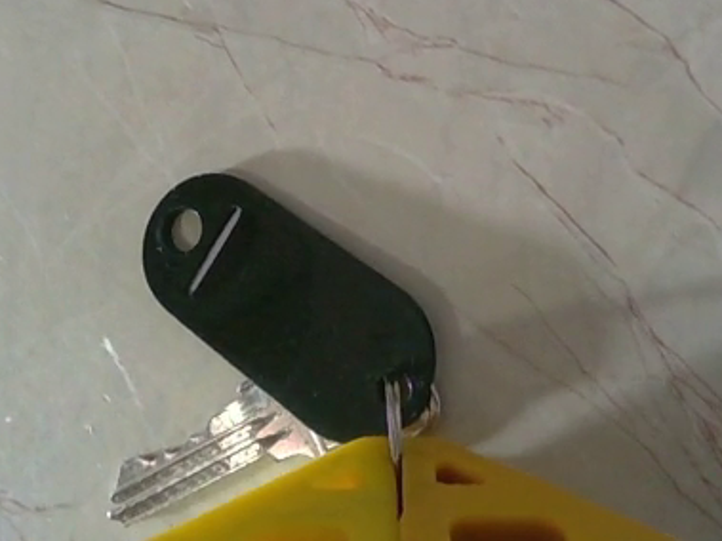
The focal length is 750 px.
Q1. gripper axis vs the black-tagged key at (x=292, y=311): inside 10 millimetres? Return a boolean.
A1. False

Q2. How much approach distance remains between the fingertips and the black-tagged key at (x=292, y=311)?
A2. 1.7 centimetres

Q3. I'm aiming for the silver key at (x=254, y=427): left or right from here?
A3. Left

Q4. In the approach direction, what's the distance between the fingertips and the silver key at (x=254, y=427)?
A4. 1.3 centimetres

